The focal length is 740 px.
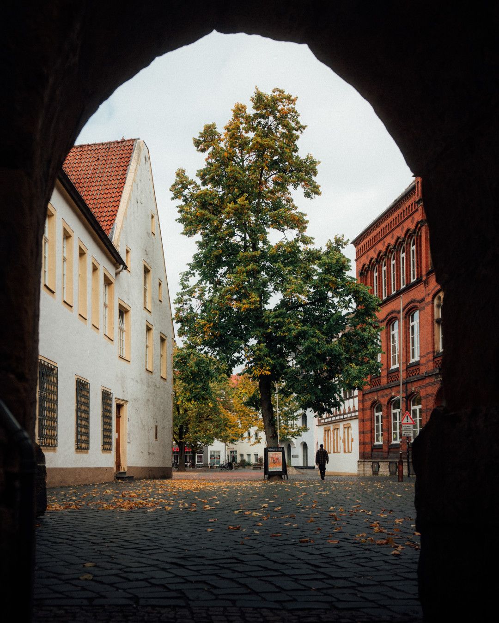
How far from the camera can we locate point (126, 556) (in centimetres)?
668

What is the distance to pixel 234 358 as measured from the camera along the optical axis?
2973 centimetres

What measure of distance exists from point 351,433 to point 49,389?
119 feet

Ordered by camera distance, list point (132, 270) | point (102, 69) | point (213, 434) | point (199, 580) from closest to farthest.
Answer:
point (102, 69) < point (199, 580) < point (132, 270) < point (213, 434)

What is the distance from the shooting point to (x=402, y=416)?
38625 millimetres

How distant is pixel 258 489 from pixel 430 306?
18028mm

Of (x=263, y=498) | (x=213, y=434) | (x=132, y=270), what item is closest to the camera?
(x=263, y=498)

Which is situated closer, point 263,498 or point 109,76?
point 109,76

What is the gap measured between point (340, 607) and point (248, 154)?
2765 cm

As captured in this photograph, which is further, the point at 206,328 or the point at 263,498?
the point at 206,328

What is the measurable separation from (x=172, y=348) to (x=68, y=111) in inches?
1211

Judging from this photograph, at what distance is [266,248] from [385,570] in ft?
80.1

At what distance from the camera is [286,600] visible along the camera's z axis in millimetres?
4793

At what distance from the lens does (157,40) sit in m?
4.70

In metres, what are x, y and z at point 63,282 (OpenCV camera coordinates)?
(-4.82, -0.76, 19.19)

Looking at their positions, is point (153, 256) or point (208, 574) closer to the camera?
point (208, 574)

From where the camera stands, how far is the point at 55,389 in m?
18.0

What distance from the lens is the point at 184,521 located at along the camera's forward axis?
32.9 ft

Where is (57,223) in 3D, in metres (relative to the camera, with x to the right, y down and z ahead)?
(-4.73, -2.17, 18.19)

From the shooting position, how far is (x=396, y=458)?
1542 inches

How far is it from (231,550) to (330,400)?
75.2ft

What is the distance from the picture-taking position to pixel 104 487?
19.6m

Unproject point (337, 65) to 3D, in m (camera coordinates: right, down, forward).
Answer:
(0.61, -1.71, 5.13)
